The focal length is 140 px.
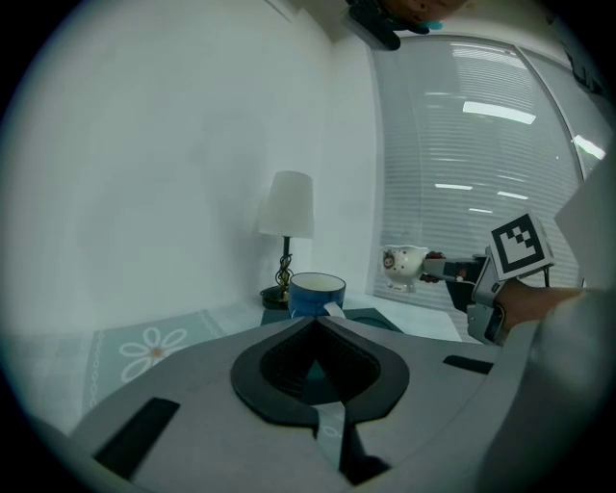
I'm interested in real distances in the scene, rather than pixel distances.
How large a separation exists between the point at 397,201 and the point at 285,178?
1.450ft

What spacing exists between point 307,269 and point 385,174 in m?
0.54

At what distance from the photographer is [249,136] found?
351mm

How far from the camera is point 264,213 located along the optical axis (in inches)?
14.45

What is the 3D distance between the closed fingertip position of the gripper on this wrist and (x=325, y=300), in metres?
0.05

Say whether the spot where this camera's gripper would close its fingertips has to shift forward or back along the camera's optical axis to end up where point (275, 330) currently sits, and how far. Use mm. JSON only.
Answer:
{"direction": "back", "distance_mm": 30}

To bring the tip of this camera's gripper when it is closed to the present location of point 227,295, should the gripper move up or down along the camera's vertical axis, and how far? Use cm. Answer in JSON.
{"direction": "down", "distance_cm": 8.7}

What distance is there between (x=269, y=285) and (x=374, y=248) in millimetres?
425

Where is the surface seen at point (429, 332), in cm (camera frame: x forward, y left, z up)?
(28.0, -30.7, -22.5)

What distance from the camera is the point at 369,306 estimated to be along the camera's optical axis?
1.457 feet

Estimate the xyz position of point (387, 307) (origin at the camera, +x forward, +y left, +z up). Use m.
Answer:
(0.437, -0.258, -0.209)

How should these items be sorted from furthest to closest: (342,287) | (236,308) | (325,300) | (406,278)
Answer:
(236,308)
(406,278)
(342,287)
(325,300)

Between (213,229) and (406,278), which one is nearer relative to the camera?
(406,278)

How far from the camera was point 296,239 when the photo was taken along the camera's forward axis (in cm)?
59.5

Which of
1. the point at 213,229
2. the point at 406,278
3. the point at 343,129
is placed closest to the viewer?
the point at 406,278

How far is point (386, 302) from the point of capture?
47.5 cm

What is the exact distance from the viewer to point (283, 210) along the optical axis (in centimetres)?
34.8

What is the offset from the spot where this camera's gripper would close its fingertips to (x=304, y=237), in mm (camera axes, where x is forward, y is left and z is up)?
(264, 24, 76)

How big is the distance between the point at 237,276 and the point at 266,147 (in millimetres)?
413

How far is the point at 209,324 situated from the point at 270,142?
55.3cm

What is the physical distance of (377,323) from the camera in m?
0.24

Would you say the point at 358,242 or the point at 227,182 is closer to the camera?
the point at 227,182

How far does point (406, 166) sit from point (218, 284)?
0.78 meters

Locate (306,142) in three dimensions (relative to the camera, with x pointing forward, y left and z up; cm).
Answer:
(55.4, 1.9, 45.3)

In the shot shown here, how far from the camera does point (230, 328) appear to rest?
271 mm

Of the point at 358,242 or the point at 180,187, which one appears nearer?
the point at 180,187

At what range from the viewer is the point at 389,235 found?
537 mm
